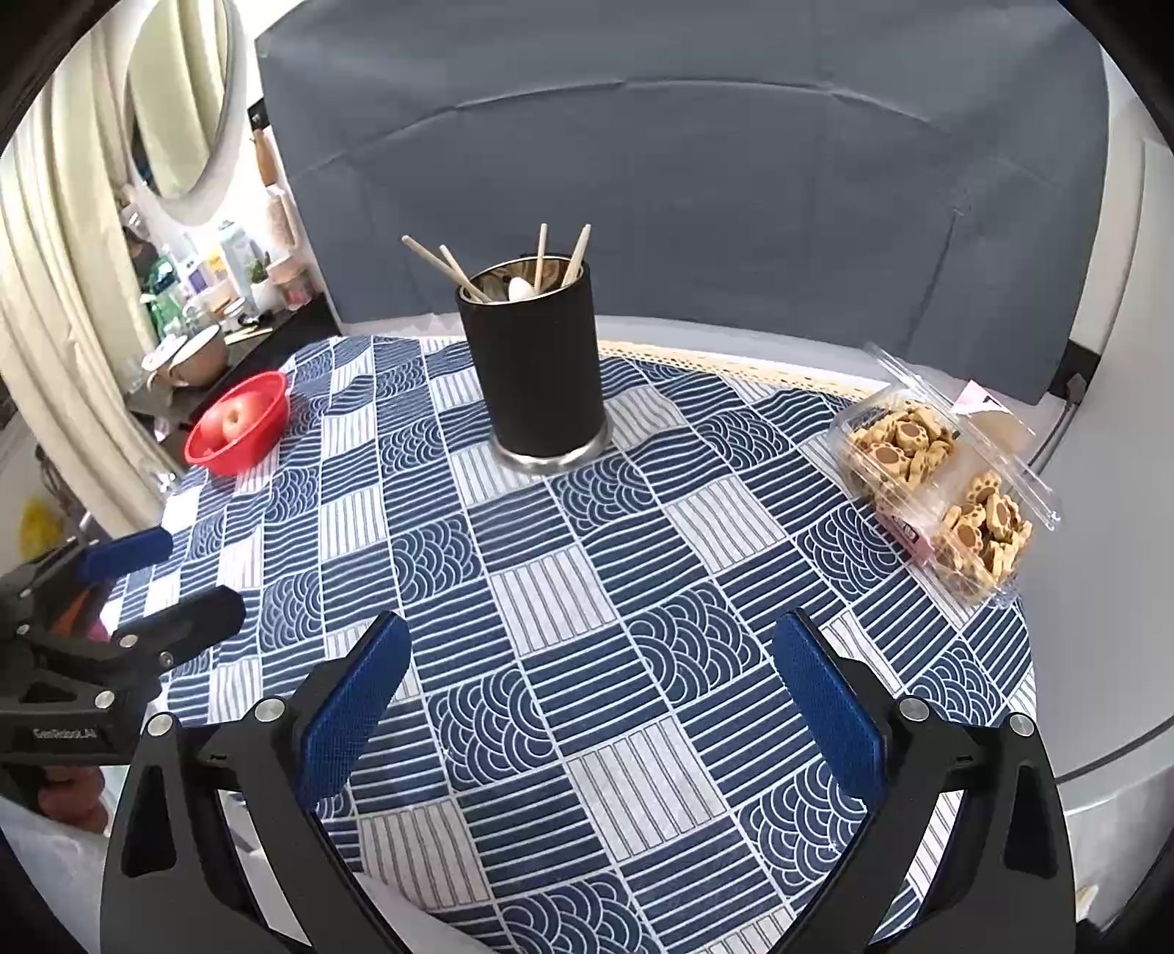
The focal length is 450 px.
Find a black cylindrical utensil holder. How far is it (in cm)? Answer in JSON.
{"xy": [535, 366], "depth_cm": 32.8}
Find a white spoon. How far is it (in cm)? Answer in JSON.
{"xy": [519, 287], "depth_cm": 31.2}
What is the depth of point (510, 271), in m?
0.356
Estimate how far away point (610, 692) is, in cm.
26.6
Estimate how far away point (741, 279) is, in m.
0.468
